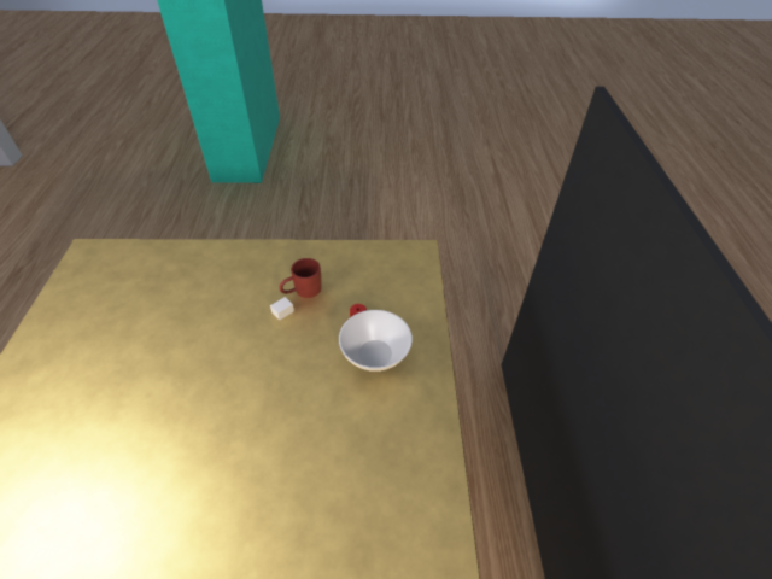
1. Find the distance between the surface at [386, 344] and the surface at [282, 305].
0.284 metres
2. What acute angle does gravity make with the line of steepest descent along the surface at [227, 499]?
90°
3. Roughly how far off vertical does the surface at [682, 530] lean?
0°
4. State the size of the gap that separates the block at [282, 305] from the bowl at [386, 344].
0.171 metres
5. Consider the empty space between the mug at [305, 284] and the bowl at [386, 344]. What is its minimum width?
0.160 metres
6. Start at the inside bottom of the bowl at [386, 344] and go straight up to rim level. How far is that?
0.062 metres
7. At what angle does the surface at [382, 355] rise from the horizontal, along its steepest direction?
1°
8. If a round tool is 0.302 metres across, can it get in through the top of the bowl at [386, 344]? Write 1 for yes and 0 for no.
0
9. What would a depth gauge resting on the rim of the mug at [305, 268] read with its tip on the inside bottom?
0.072 metres
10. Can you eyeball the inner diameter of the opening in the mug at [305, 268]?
0.068 metres
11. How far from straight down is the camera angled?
43°
